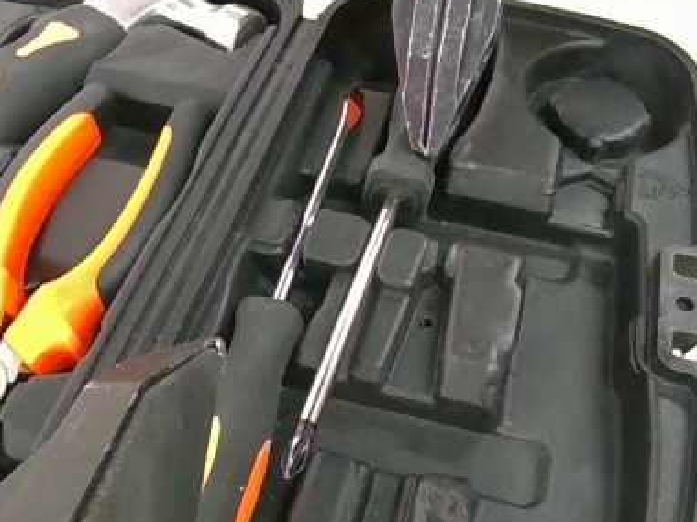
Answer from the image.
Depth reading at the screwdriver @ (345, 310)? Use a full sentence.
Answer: The distance from the camera to the screwdriver @ (345, 310) is 7.8 inches.
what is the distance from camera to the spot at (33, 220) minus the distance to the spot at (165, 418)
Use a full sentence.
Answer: The distance from the camera to the spot at (33, 220) exceeds that to the spot at (165, 418) by 5.4 inches.
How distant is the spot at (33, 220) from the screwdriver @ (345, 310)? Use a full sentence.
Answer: The distance separating the screwdriver @ (345, 310) and the spot at (33, 220) is roughly 3.7 inches.
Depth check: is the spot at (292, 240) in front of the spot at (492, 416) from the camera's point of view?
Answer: no
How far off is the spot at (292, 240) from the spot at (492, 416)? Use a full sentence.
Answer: The actual distance between the spot at (492, 416) and the spot at (292, 240) is close to 3.0 inches.
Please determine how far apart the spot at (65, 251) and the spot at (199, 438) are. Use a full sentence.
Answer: The spot at (199, 438) lies at a distance from the spot at (65, 251) of about 5.5 inches.
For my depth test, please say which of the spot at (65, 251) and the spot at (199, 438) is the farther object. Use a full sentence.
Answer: Of the spot at (65, 251) and the spot at (199, 438), the camera is farther from the spot at (65, 251).
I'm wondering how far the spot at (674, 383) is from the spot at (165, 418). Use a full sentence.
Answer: The vector from the spot at (165, 418) to the spot at (674, 383) has a length of 5.6 inches.
